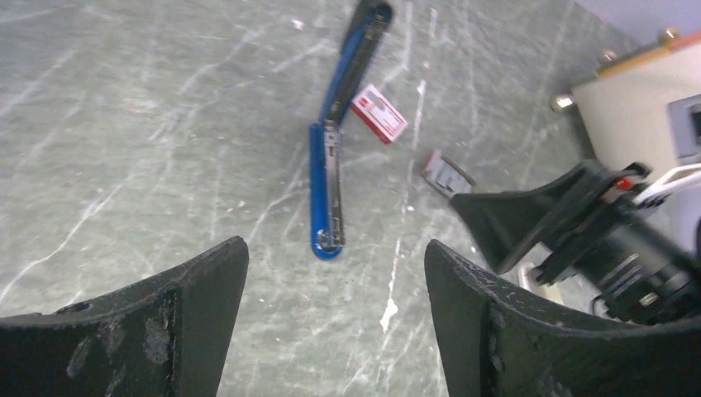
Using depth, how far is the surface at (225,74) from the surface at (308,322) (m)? 0.281 m.
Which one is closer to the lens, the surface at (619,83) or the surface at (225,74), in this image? The surface at (225,74).
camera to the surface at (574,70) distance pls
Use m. 0.611 m.
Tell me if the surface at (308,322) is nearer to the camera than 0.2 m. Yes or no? No.
